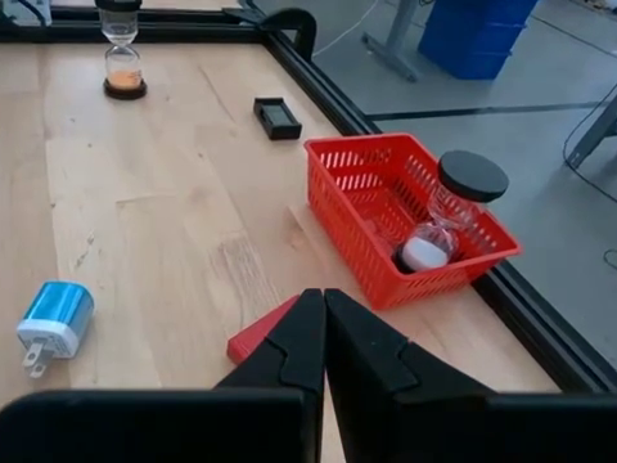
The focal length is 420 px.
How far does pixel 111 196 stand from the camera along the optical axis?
13.18 inches

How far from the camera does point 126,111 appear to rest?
427 mm

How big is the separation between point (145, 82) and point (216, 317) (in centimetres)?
33.2

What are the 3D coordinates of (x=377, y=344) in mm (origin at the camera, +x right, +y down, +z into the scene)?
(12, 20, 74)

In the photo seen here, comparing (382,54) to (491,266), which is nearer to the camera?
(491,266)

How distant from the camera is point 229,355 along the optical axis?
257 millimetres

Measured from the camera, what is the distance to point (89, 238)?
299mm

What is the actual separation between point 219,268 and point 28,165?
7.67 inches

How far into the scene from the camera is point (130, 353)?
246 millimetres

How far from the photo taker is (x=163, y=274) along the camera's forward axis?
292mm

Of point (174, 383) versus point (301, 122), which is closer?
point (174, 383)

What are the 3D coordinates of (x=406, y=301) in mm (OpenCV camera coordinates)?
(73, 53, 316)

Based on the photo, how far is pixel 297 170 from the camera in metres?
0.41

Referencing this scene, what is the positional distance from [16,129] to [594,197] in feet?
8.43

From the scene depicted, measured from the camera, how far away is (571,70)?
12.111 feet

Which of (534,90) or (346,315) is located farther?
(534,90)

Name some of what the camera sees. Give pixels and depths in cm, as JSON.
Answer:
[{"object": "white-and-blue plug adapter", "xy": [52, 320], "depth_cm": 21.8}, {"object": "red slatted plastic basket", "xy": [374, 211], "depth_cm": 39.4}, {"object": "black-capped sand timer", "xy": [449, 211], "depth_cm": 29.7}]

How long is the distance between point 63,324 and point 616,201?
268.2cm
